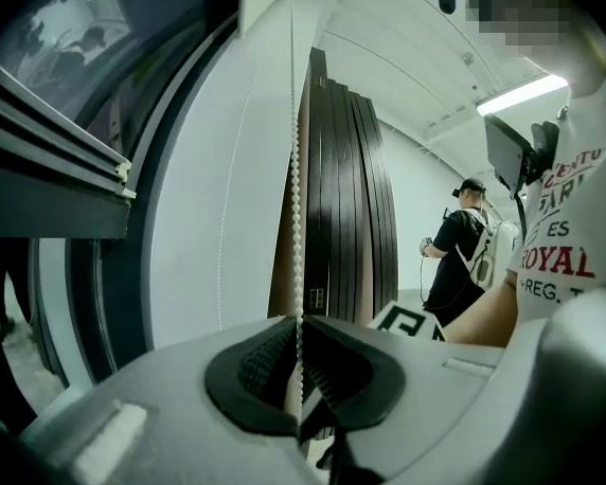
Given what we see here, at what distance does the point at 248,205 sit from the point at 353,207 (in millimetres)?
369

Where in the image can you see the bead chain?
[297,182]

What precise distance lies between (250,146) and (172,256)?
0.263m

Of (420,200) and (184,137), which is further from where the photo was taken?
(420,200)

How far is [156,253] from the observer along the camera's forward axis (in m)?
0.232

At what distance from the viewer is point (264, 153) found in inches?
11.43

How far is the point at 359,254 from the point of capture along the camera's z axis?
0.533m

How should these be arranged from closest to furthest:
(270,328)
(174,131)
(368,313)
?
(270,328), (174,131), (368,313)

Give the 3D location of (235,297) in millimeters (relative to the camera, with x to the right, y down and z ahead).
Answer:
(-126, 103, 277)

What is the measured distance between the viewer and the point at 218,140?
0.866 ft

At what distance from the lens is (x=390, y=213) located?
1.884 ft

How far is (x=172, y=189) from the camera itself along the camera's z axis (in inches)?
9.51

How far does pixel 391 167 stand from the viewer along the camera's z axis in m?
1.715

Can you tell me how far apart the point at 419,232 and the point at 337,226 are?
6.287ft

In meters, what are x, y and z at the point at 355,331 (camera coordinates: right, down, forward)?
(0.029, 0.050, 0.080)

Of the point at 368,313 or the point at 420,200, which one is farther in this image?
the point at 420,200

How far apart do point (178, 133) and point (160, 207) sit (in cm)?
15.8

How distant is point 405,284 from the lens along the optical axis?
1.745 m
